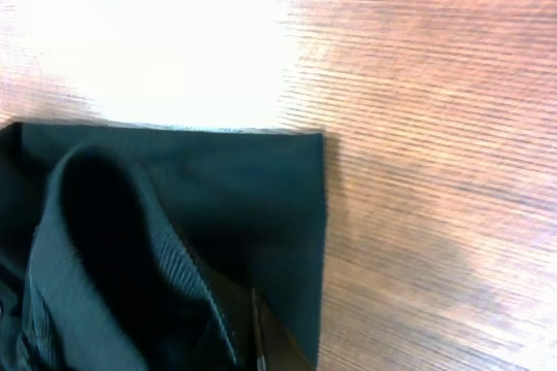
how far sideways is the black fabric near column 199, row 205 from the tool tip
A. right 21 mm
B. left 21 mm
B
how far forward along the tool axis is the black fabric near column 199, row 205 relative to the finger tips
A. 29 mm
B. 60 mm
B
